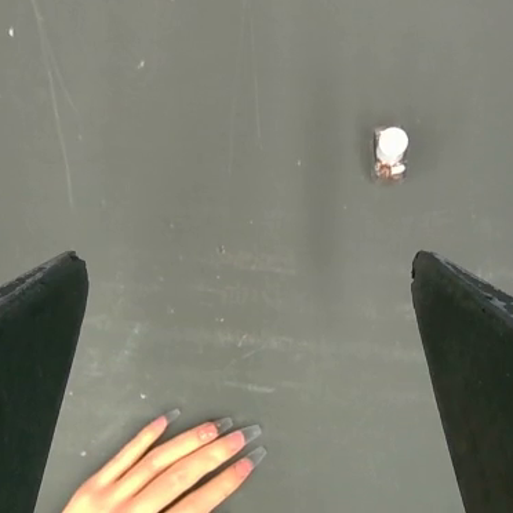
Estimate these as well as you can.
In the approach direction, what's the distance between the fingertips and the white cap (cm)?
15.0
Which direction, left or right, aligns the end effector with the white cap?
right
